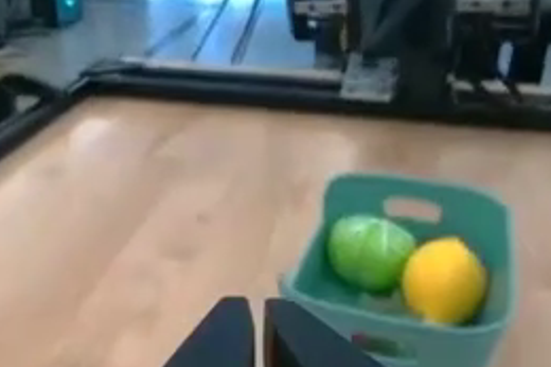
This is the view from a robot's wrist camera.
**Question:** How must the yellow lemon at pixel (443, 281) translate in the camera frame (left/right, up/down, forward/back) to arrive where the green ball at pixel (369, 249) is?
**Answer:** 1.3 inches to the left, 0.6 inches up and 1.2 inches forward

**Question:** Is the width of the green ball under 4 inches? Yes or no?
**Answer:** yes

